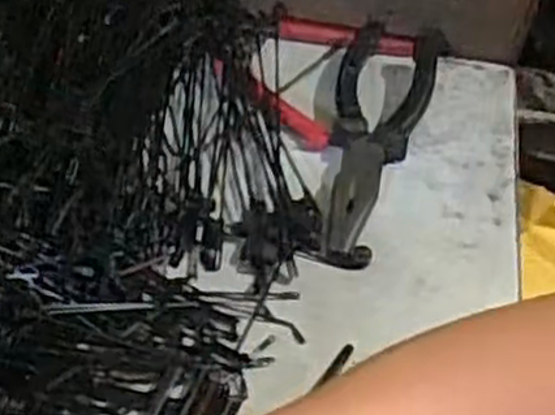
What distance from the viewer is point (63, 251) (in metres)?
0.41

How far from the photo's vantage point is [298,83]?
0.54 m

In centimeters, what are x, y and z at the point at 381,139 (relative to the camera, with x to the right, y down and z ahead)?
(5.4, -3.5, 49.7)

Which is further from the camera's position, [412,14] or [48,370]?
[412,14]

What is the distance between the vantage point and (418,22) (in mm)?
583

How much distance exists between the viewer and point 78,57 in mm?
499

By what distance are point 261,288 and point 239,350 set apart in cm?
3.7

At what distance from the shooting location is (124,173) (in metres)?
0.45

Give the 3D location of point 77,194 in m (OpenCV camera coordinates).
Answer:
(-0.091, -0.006, 0.423)

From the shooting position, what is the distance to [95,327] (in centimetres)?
39.3

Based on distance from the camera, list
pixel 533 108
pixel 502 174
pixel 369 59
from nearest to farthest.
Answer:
pixel 502 174 < pixel 369 59 < pixel 533 108

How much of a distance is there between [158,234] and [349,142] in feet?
0.41

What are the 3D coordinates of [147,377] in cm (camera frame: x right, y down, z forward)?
(-5.3, 7.0, 38.8)

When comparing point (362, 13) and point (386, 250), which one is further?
point (362, 13)

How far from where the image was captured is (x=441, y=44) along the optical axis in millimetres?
589

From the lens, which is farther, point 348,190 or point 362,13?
point 362,13

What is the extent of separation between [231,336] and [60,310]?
0.07 metres

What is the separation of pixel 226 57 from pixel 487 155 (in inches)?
6.21

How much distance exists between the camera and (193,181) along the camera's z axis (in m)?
0.48

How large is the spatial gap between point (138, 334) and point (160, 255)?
4.9 centimetres

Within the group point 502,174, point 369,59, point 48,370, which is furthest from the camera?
point 369,59

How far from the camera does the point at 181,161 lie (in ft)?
1.60

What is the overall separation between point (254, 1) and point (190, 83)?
85mm
